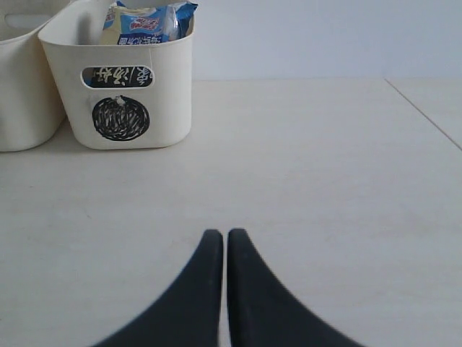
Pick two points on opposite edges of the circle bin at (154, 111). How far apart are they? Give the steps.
Real span ≈ 15.6 cm
Edge pixels: (53, 74), (191, 74)
Span in pixels = 191 − 53 = 138 px
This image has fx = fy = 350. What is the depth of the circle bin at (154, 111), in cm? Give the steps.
Distance = focal length × real span ÷ span in pixels = 350 × 15.6 ÷ 138 = 39.6 cm
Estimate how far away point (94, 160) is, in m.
0.451
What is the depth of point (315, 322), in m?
0.068
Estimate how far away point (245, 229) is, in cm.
35.5
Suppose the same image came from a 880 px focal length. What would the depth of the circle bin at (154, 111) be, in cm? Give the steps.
Distance = focal length × real span ÷ span in pixels = 880 × 15.6 ÷ 138 = 99.5 cm
